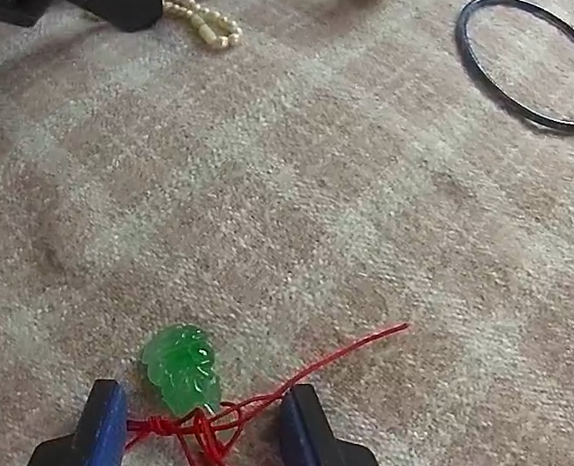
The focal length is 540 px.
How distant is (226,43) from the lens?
17.8 centimetres

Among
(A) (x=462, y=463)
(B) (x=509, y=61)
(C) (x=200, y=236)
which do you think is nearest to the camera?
(A) (x=462, y=463)

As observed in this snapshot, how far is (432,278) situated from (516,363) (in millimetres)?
32

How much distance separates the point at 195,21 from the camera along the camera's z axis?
0.183 m

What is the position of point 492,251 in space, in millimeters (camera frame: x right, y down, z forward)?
(59, 5, 147)

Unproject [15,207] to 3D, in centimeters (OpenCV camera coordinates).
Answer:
(-7.8, -0.8, 14.3)

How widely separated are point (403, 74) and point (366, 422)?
113 mm

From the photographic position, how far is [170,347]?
12.3cm

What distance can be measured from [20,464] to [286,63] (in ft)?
0.472

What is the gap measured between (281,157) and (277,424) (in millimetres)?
75

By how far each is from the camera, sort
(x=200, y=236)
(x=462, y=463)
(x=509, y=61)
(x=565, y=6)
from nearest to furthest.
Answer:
(x=462, y=463) < (x=200, y=236) < (x=509, y=61) < (x=565, y=6)

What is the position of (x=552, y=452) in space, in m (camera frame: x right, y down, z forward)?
(0.071, 0.055, 0.121)

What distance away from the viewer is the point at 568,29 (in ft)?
0.666

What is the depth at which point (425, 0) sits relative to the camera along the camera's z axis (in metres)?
0.200

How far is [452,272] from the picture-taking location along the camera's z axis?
14.3 cm

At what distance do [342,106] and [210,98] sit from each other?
0.041 metres

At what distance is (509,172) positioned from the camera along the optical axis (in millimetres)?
161

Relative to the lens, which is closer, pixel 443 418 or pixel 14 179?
pixel 443 418

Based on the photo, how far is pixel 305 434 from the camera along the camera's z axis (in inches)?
3.81

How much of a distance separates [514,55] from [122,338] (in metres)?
0.172

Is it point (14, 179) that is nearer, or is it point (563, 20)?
point (14, 179)

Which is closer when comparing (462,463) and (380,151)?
(462,463)

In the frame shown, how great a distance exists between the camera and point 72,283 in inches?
5.24
